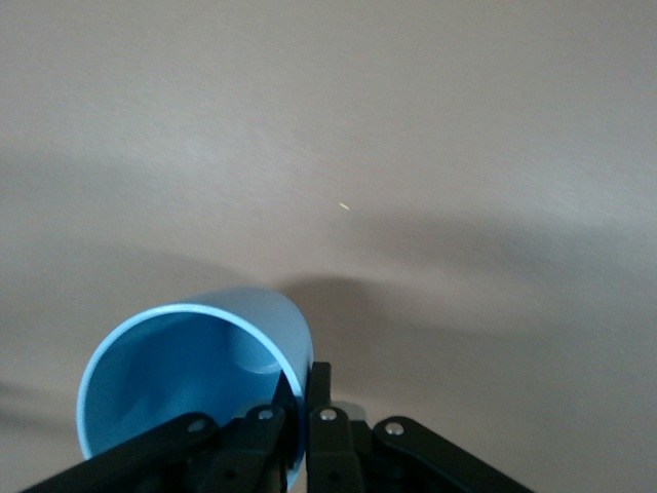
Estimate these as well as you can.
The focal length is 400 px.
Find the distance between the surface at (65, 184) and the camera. about 0.262m
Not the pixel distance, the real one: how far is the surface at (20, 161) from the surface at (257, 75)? about 0.169m
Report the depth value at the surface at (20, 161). about 0.262m
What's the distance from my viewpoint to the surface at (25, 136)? about 0.260m
